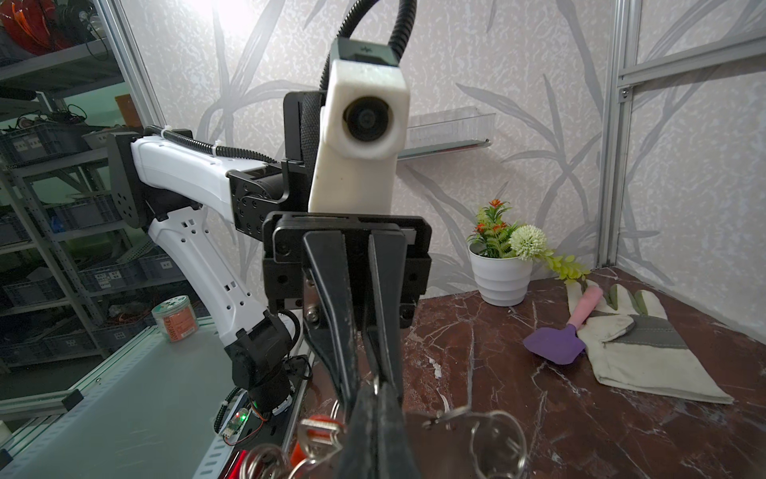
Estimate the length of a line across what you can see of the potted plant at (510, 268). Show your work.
Real size ≈ 18.6 cm
Edges: (485, 301), (542, 230)
Size in pixels = √((542 - 485)² + (301 - 230)²) = 91 px
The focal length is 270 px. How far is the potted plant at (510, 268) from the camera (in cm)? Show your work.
Depth = focal length · real size / size in pixels = 270 · 18.6 / 91 = 55.2 cm
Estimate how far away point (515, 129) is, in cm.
62.8
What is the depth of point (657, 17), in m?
0.503
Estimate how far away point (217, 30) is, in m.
0.579
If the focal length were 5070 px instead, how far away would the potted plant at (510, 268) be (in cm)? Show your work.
Depth = focal length · real size / size in pixels = 5070 · 18.6 / 91 = 1036.3 cm
